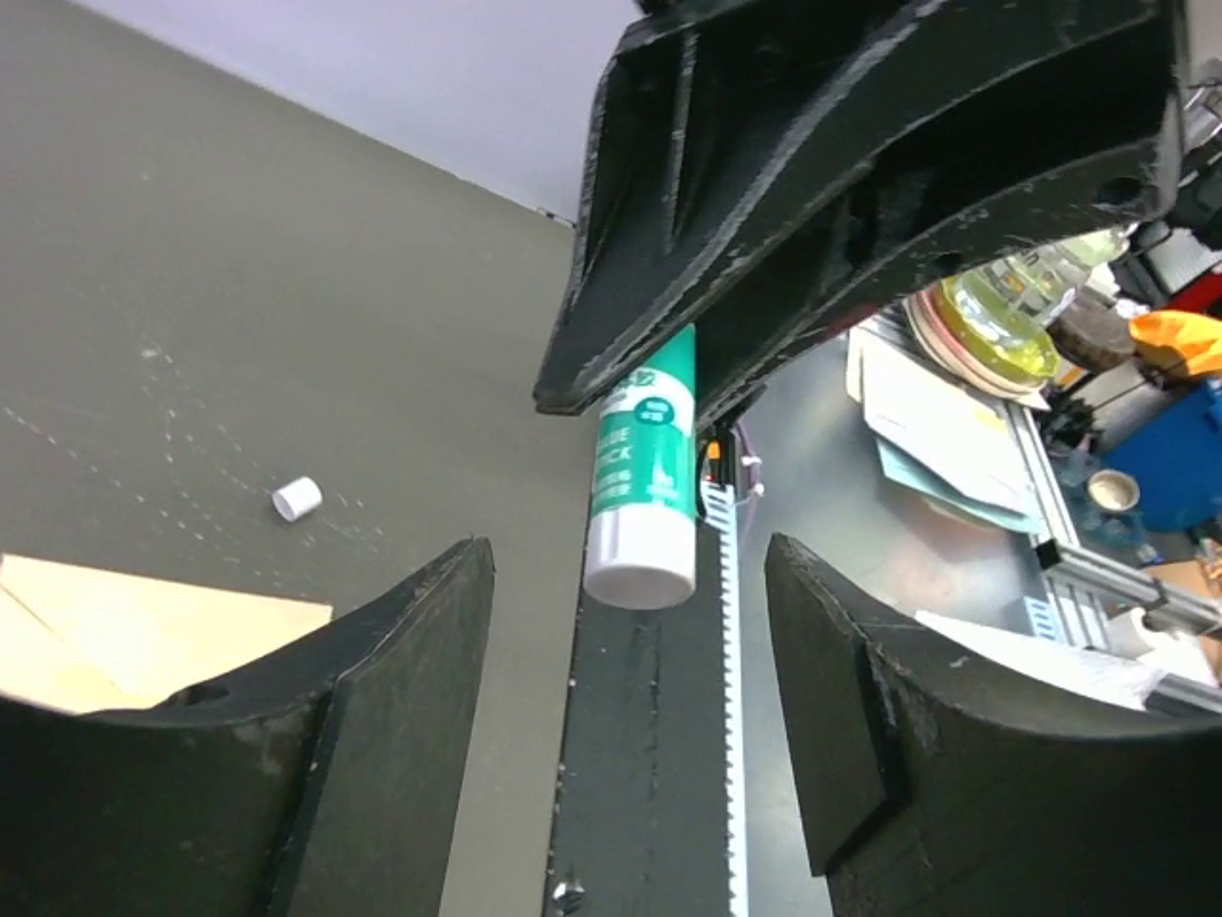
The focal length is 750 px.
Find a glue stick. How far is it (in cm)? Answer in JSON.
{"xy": [642, 495], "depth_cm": 13.1}
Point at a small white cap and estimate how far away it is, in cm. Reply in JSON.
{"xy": [298, 497], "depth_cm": 45.3}
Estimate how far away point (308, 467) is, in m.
0.483
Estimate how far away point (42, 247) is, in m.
0.485
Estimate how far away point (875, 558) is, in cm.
68.0
